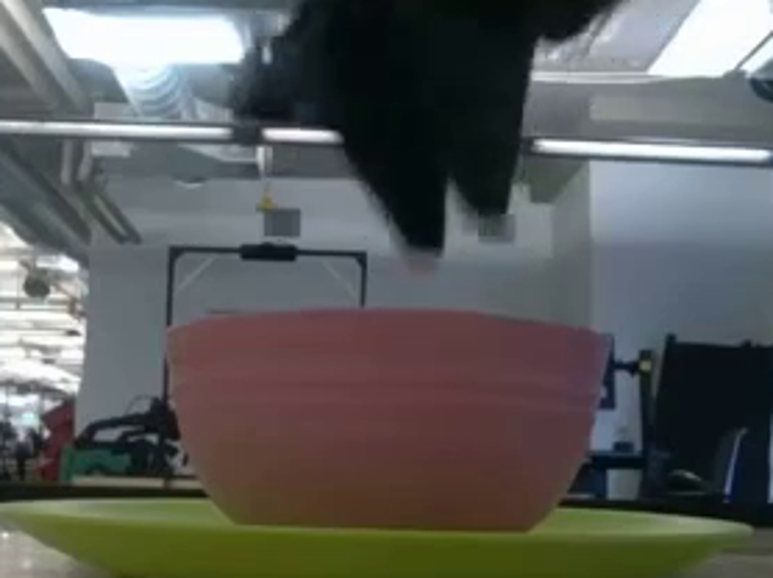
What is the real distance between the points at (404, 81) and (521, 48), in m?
0.05
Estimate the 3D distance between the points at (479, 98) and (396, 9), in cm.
3.2
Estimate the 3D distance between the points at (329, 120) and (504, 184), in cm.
6.6
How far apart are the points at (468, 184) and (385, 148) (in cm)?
4.1
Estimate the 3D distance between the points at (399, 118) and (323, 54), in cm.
2.9
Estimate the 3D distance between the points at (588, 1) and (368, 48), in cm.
8.3
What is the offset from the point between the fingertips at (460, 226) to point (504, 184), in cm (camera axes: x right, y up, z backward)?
1.0, 0.9, 1.3
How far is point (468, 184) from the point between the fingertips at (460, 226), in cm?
1.9
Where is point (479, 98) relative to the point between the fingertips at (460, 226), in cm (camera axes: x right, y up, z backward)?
0.3, 3.0, 1.8
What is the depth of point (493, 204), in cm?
24.1
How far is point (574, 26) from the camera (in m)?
0.32
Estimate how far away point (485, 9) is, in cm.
24.2
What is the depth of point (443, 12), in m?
0.23
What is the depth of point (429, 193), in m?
0.27
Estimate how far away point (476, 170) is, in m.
0.24
